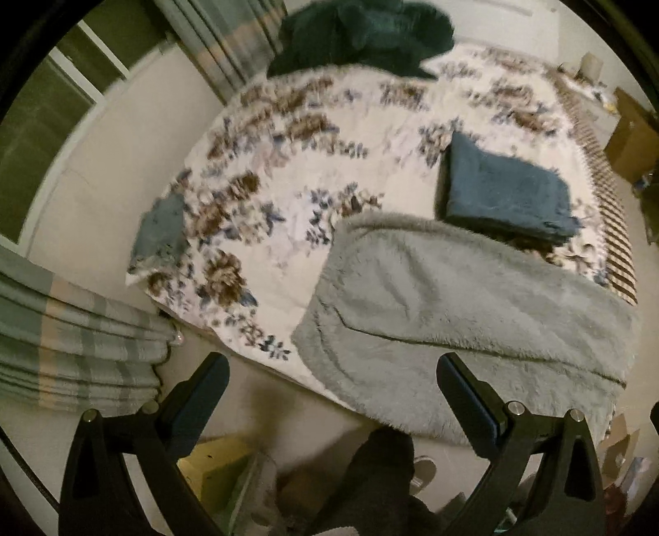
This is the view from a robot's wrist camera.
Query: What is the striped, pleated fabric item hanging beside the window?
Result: It is a curtain.
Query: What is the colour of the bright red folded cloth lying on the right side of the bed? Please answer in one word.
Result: Blue
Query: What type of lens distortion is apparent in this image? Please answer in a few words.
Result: Wide-angle fisheye distortion
Query: Can you tell if the floral bedspread near [288, 164] is more than 0.9 m away from the camera? Write 1 for yes and 0 for no.
Result: 0
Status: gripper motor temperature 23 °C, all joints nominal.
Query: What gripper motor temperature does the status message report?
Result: The reported gripper motor temperature is 23 °C.
